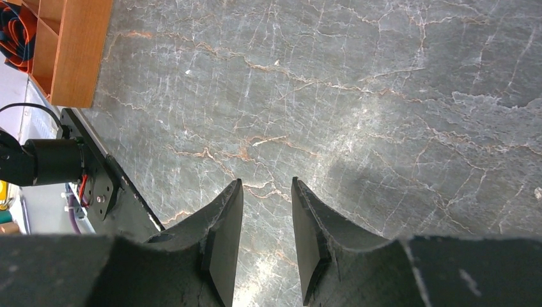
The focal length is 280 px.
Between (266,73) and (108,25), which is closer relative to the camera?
(266,73)

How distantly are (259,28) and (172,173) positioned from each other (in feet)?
0.555

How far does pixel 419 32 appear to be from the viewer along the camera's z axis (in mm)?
153

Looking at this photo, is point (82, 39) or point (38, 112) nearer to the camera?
point (82, 39)

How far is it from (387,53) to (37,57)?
0.472 meters

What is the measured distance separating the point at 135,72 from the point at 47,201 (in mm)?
374

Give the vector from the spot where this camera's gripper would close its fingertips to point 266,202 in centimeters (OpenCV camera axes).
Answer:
(-0.1, 2.1, 7.1)

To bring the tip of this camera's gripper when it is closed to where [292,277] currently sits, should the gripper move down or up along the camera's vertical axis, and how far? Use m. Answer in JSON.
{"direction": "down", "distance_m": 0.076}

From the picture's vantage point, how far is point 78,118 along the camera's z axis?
1.400 feet

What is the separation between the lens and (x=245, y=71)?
227mm

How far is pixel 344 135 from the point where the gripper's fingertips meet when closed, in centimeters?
6.6

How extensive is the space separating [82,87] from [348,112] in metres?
0.373

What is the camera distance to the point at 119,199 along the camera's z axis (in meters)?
0.359

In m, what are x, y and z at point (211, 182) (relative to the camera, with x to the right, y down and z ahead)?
(-0.053, 0.026, 0.256)

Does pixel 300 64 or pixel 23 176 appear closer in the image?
pixel 300 64

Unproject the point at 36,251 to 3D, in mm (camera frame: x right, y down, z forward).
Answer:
(-28, 12, 33)

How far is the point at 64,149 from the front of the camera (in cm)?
36.8

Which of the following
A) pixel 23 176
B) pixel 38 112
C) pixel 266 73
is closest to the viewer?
pixel 266 73

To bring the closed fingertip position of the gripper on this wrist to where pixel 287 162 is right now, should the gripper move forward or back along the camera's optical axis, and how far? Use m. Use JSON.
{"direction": "forward", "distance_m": 0.057}

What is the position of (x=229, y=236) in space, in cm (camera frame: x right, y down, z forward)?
(-1.4, 2.9, 9.9)

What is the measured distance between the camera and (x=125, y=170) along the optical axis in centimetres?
34.8

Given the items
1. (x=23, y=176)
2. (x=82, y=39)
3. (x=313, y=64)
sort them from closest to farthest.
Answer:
(x=313, y=64) → (x=23, y=176) → (x=82, y=39)

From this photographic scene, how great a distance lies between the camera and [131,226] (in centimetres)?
34.4

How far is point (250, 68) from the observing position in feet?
0.735

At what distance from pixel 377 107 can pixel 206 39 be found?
0.555 feet

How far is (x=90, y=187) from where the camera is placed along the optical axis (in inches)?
15.23

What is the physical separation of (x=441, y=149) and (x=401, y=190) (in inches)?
1.24
